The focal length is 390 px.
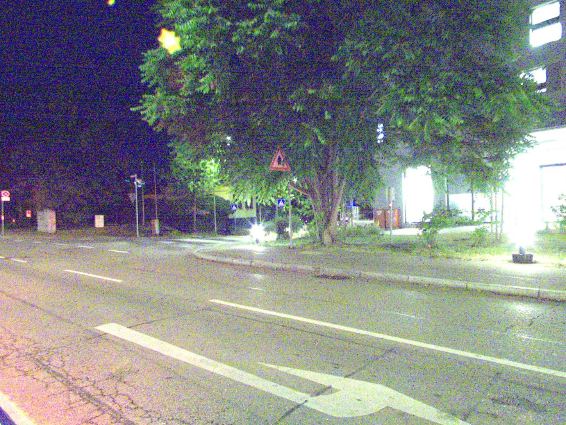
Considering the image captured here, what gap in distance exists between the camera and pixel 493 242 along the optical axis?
38.8 feet

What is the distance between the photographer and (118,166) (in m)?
31.7

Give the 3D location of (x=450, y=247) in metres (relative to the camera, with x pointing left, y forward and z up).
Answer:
(-4.88, 11.13, -0.98)

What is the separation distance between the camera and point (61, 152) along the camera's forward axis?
3021 cm

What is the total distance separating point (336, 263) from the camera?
9.44 m

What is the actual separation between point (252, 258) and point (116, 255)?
6.39 metres

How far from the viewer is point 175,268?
34.2 ft

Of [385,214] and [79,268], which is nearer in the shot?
[79,268]

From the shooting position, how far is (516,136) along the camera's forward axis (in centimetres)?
1104

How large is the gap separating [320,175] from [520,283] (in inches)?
300

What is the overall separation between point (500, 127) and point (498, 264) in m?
4.76

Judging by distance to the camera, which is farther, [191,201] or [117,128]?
[191,201]

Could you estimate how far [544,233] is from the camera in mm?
13942

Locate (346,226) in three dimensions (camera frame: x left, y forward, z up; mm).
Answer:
(-2800, 17083, -621)

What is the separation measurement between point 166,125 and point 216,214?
93.2 feet

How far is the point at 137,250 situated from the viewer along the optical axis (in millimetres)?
16731

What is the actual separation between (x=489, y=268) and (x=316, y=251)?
4.95m

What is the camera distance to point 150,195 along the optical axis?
46719 millimetres

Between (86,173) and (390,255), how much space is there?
2728cm

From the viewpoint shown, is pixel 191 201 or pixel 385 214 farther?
pixel 191 201

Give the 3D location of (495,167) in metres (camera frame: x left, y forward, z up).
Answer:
(-5.68, 10.19, 1.17)

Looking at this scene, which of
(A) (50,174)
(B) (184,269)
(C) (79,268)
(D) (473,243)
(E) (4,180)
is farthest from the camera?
(E) (4,180)

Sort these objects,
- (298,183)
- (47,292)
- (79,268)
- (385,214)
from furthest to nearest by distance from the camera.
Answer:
(385,214)
(298,183)
(79,268)
(47,292)
